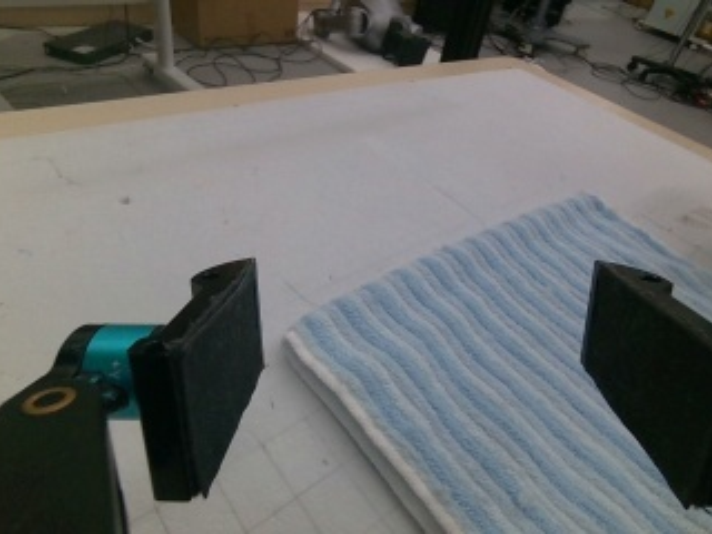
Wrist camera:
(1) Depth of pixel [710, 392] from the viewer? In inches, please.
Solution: 2.6 in
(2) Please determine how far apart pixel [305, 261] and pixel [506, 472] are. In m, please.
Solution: 0.144 m
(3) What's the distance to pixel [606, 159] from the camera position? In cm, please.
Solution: 43.9 cm
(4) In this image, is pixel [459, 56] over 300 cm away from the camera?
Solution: no
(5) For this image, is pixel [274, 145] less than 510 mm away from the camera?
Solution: yes
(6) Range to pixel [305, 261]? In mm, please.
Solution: 265 mm
